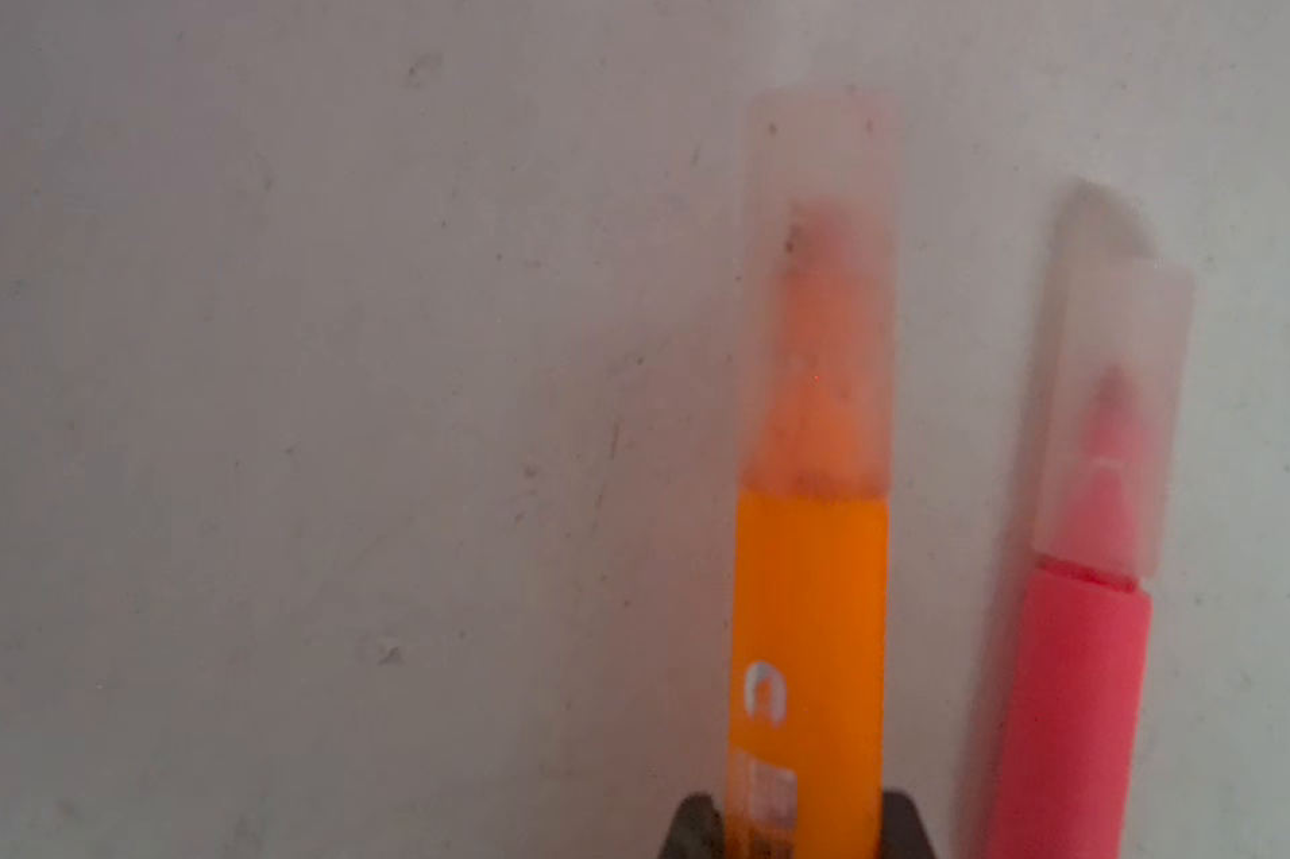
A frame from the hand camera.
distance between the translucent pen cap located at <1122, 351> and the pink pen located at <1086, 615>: 3.3 centimeters
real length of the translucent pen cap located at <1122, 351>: 4.0 centimeters
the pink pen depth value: 11.1 centimeters
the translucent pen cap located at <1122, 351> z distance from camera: 12.2 centimeters
